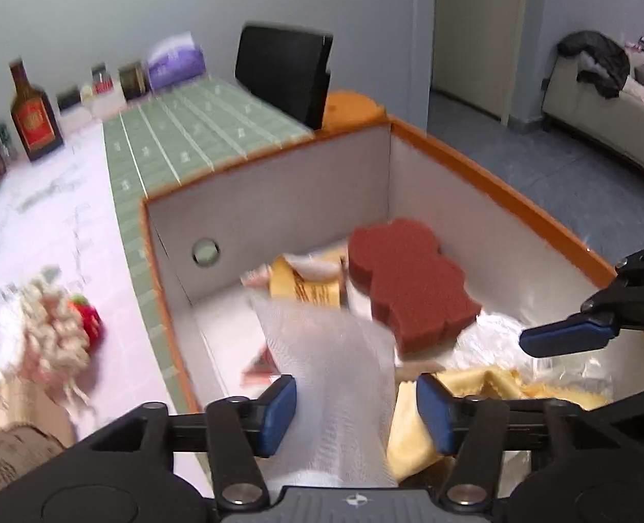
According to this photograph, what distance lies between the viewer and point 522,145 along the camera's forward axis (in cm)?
201.1

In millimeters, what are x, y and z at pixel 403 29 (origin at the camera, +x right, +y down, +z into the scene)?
(281, -873, 1217)

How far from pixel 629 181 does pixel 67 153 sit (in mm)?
2589

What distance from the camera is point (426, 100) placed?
1.480m

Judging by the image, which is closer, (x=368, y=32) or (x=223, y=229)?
(x=223, y=229)

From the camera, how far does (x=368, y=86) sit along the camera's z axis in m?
1.302

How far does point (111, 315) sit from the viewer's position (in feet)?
1.074

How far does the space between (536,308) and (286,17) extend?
3.673ft

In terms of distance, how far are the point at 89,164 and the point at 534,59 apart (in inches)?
90.22

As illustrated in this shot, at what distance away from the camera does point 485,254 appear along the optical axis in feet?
0.870

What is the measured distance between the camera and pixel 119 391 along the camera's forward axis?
26.6 centimetres

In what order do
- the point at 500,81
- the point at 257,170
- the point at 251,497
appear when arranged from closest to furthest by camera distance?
the point at 251,497, the point at 257,170, the point at 500,81

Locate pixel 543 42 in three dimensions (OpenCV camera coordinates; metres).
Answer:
(1.259, -1.340, 1.705)

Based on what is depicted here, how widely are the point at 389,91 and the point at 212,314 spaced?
131.4cm

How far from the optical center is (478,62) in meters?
2.164

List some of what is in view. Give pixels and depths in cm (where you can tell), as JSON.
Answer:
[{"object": "yellow cloth", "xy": [507, 385], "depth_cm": 16.2}, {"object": "orange box", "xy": [491, 183], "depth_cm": 23.2}, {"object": "white mesh cloth", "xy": [329, 374]}, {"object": "table", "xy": [191, 128], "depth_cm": 62.4}, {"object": "brown bottle", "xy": [32, 113]}]

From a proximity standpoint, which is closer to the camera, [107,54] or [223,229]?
[223,229]

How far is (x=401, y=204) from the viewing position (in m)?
0.349
